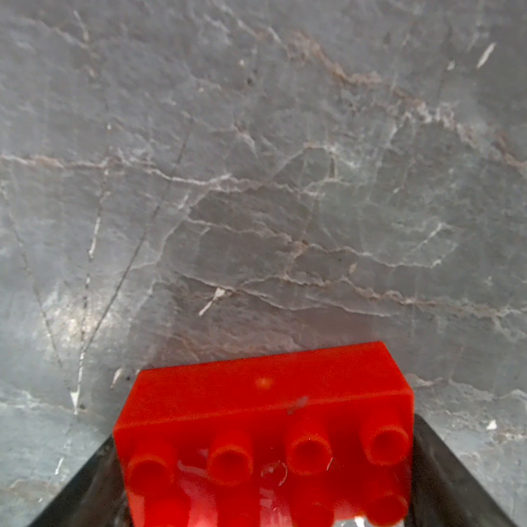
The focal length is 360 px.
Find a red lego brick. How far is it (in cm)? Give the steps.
Location: (256, 445)
Edge pixels: (123, 469), (411, 429)
Size in pixels = √((411 - 123)² + (469 - 429)²) = 291 px
True size ≈ 5.8 cm
Depth = focal length · true size / size in pixels = 360 · 5.8 / 291 = 7.2 cm
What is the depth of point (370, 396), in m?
0.07
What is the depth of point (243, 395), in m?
0.08
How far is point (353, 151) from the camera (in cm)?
8.2
